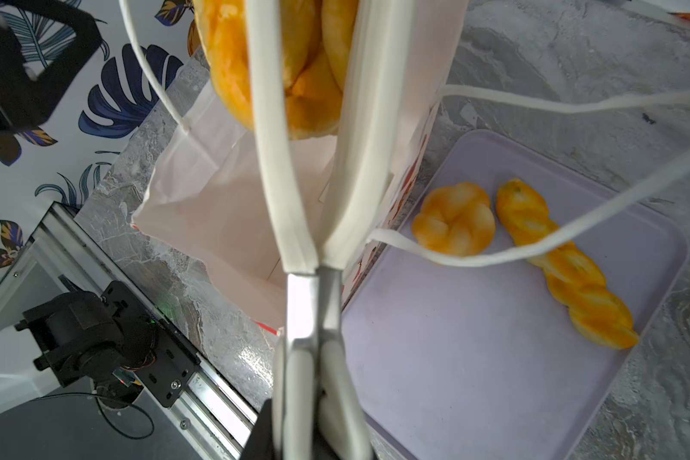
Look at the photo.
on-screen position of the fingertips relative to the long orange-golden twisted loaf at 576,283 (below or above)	Below.
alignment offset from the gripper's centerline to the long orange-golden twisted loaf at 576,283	Right 28.8 cm, then down 8.4 cm.
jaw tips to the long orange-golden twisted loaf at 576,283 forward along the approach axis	21.2 cm.
